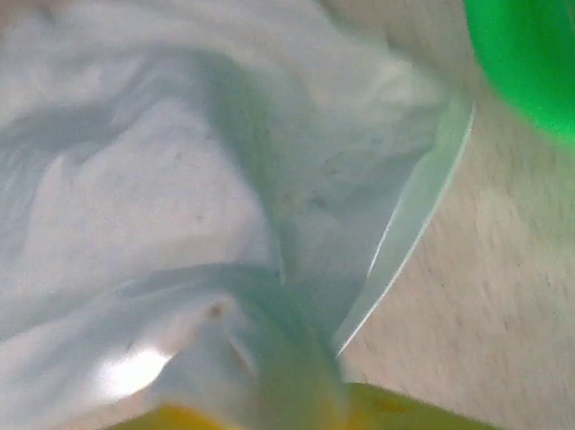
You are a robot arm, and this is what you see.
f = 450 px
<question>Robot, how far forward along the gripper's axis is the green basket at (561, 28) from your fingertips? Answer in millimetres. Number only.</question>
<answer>190</answer>
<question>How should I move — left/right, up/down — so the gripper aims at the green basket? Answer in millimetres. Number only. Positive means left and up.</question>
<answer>(-140, +68)</answer>
